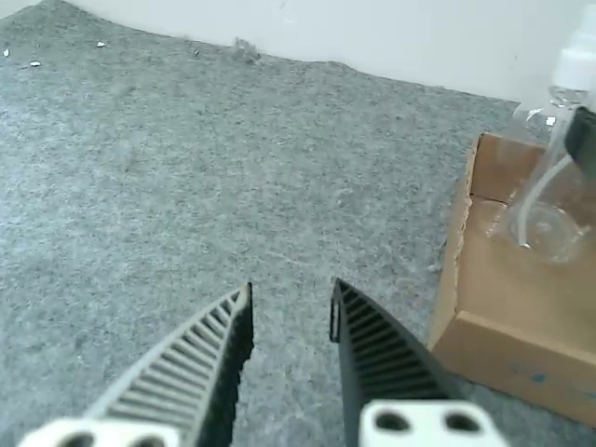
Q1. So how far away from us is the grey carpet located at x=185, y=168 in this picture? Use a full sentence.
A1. Seen from the camera, the grey carpet located at x=185, y=168 lies at a depth of 31.7 cm.

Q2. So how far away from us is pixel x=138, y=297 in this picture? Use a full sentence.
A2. Seen from the camera, pixel x=138, y=297 lies at a depth of 24.0 cm.

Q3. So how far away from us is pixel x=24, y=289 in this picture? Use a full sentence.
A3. Seen from the camera, pixel x=24, y=289 lies at a depth of 24.0 cm.

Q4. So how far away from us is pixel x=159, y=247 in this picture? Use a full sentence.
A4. Seen from the camera, pixel x=159, y=247 lies at a depth of 26.5 cm.

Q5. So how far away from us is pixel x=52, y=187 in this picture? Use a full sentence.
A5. Seen from the camera, pixel x=52, y=187 lies at a depth of 29.5 cm.

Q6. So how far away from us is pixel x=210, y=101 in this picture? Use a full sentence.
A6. Seen from the camera, pixel x=210, y=101 lies at a depth of 37.8 cm.

